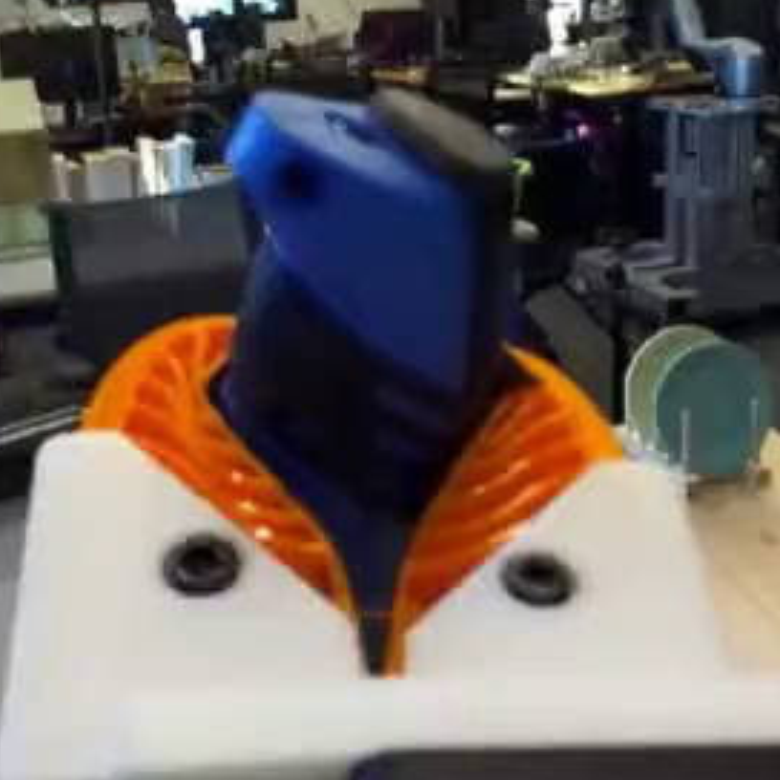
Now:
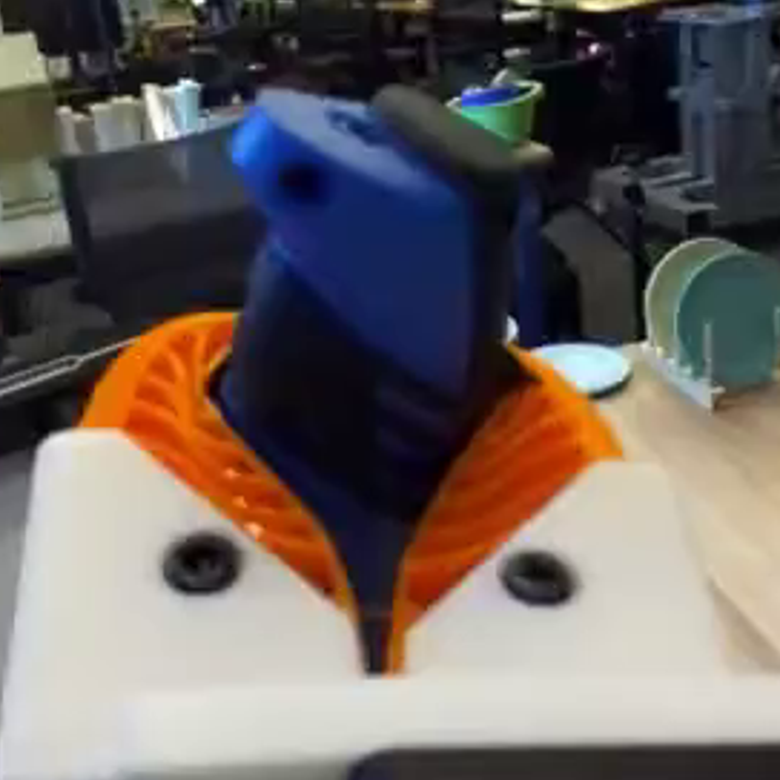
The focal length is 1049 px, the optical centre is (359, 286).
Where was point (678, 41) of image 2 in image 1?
[665, 129]
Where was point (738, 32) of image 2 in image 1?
[724, 124]
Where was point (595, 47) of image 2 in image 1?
[583, 129]
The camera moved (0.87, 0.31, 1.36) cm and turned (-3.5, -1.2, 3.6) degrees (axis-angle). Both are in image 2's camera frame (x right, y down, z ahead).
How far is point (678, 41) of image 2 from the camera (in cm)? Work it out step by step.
In image 1: (665, 129)
Lens distortion: small
Corrected for the turn = (665, 129) rotated by (3.5, 1.2, -3.6) degrees = (680, 42)
Shift in x = 680 - 678 = 2 px, too small to triangulate
Depth ≈ 440.2 cm
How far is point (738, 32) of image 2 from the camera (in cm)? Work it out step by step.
In image 1: (724, 124)
Lens distortion: small
Corrected for the turn = (724, 124) rotated by (3.5, 1.2, -3.6) degrees = (740, 32)
Shift in x = 740 - 738 = 2 px, too small to triangulate
Depth ≈ 410.4 cm
